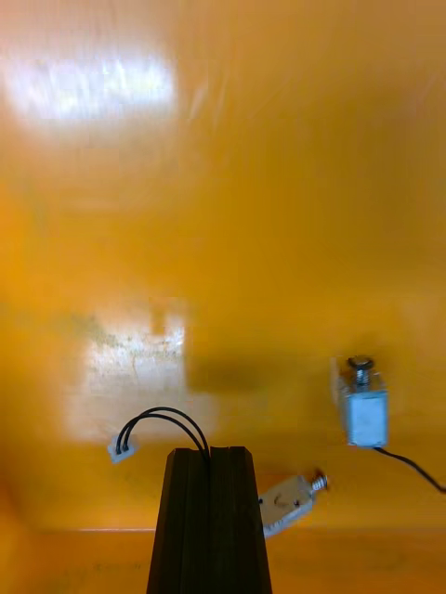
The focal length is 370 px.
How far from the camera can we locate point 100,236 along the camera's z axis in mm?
92

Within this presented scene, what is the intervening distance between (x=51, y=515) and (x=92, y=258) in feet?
0.392

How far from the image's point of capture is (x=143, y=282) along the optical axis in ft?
0.322

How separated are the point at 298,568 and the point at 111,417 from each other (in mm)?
91

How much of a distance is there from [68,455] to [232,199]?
0.358 ft

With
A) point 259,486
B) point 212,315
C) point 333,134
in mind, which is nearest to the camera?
point 333,134

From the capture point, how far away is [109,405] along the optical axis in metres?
0.119

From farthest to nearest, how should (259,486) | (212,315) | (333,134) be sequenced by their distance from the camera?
(259,486) > (212,315) > (333,134)

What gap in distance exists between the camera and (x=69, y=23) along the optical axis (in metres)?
0.072

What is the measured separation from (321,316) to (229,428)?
5.0 cm

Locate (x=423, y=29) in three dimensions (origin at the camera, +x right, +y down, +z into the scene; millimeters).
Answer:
(41, -51, 70)

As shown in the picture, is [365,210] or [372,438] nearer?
[365,210]

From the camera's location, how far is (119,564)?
14.1 centimetres

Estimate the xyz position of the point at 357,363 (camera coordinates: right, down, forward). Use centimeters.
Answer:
(4.0, 2.1, 10.3)

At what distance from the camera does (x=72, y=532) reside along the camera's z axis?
5.98 inches

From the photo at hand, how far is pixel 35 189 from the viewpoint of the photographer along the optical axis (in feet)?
0.288

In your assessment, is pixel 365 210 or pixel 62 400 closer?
pixel 365 210

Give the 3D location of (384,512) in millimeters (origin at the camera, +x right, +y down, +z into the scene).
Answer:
(64, 85, 137)

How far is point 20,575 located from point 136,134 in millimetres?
168

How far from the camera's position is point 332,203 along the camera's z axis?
0.086 meters

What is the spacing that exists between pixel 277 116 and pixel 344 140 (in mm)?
16

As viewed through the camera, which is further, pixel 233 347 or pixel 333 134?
pixel 233 347

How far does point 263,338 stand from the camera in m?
0.104
